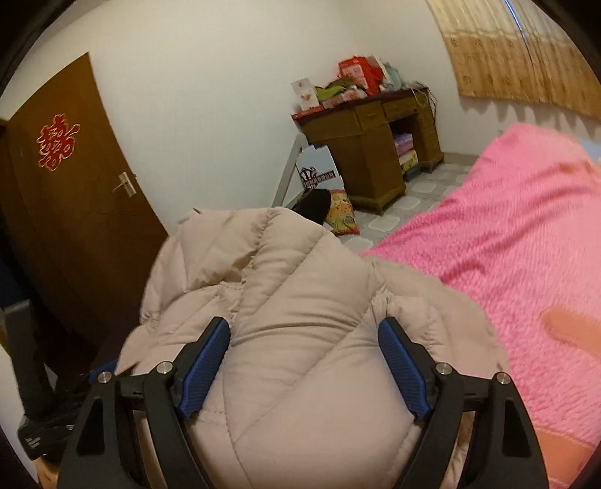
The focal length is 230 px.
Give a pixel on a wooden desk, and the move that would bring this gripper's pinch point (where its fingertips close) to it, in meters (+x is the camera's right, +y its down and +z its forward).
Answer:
[376, 151], offset (0.442, -0.680, 1.122)

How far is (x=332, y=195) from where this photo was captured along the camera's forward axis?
1454 mm

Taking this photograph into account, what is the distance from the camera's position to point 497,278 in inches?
6.31

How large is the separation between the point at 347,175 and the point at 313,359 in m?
1.508

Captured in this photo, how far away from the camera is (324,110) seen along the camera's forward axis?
119.1 cm

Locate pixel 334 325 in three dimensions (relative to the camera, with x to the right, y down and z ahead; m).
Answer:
(0.015, 0.032, 0.104)

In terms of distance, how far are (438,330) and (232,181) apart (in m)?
1.460

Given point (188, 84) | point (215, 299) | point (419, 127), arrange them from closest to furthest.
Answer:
1. point (215, 299)
2. point (188, 84)
3. point (419, 127)

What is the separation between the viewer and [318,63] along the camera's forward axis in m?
1.361

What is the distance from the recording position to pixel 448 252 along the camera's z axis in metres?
0.207

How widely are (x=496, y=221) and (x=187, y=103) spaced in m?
1.522

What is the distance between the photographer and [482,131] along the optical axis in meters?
1.254

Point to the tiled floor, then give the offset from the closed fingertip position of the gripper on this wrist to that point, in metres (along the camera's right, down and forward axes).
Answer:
[374,224], offset (0.439, -0.234, 1.240)

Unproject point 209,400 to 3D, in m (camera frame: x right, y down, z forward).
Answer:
(-0.038, 0.058, 0.074)

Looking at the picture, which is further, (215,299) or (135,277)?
(135,277)

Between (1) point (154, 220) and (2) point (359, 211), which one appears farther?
(2) point (359, 211)

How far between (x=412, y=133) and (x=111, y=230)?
7.197 ft

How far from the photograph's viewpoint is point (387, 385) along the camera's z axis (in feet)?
0.260

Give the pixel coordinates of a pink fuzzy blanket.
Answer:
(507,256)

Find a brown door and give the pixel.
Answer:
(75, 188)

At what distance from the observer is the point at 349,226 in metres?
1.371
